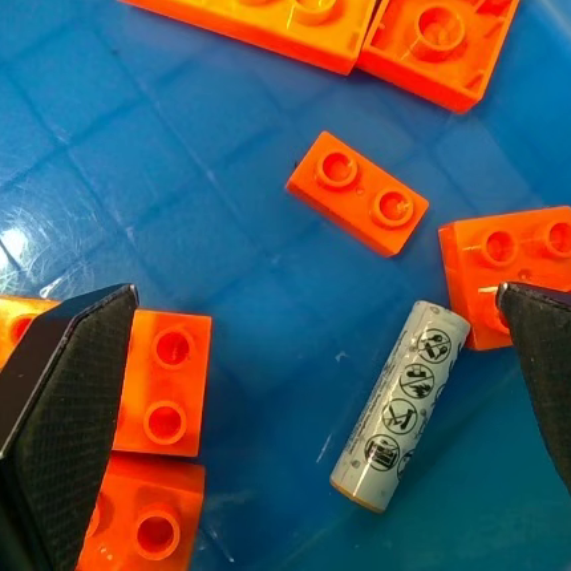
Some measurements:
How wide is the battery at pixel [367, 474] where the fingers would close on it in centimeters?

1.3 cm

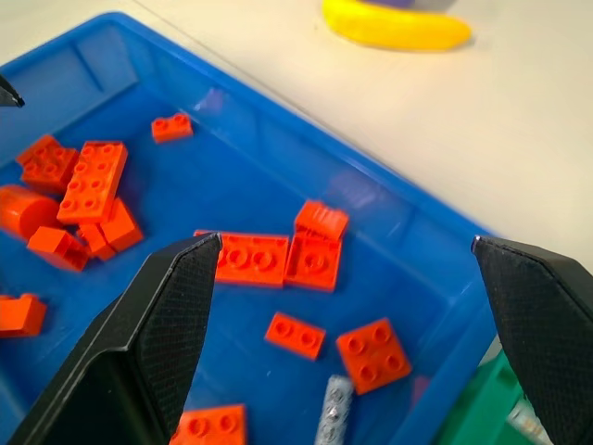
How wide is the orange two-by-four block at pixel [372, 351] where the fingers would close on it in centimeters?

3.0 cm

